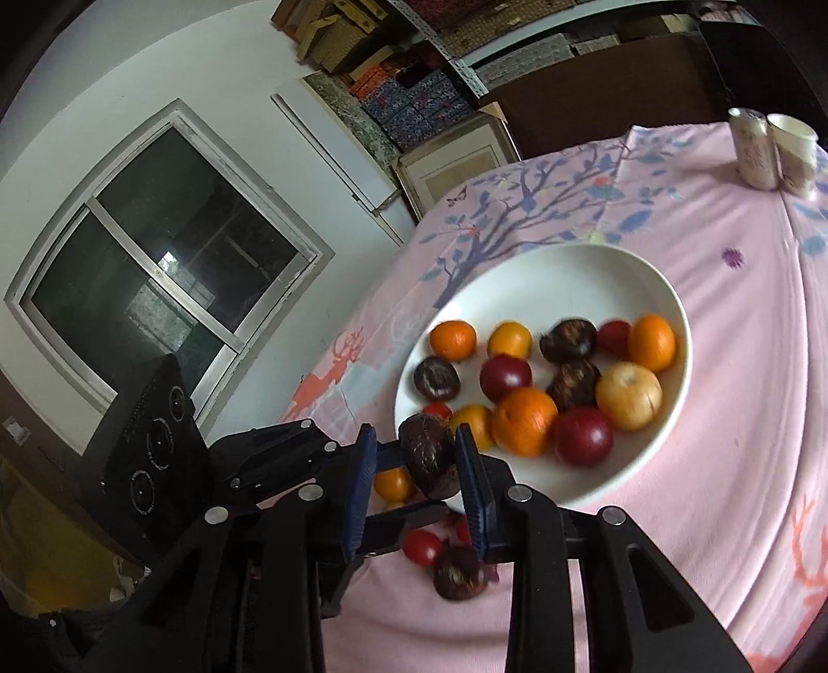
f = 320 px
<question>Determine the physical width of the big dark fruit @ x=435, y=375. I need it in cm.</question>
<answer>Approximately 4.4 cm.</answer>
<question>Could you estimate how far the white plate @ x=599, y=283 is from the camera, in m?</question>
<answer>Approximately 0.247 m.</answer>
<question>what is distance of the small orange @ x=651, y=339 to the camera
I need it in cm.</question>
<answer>Approximately 15.8 cm.</answer>
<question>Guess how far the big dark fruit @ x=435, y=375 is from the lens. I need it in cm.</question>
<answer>Approximately 28.2 cm.</answer>
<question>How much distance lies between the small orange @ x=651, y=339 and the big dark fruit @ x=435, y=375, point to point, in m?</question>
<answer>Approximately 0.181 m.</answer>
